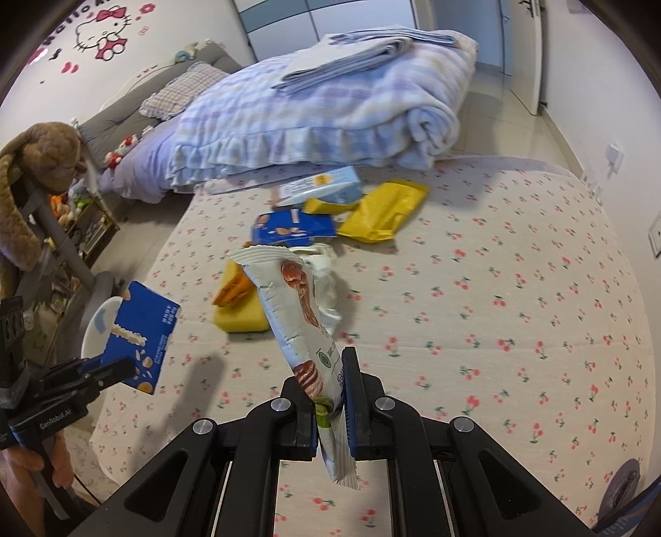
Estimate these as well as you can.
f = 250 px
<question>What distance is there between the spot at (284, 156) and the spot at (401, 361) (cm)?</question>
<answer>approx. 31.7 cm</answer>
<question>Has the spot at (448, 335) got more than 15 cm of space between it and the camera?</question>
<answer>yes</answer>
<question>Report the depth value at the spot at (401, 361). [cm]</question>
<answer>approx. 21.4 cm</answer>
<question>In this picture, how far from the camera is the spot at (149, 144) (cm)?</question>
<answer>approx. 71.8 cm</answer>
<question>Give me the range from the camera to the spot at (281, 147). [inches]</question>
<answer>approx. 13.1 in</answer>
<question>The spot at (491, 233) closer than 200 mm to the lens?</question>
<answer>no</answer>
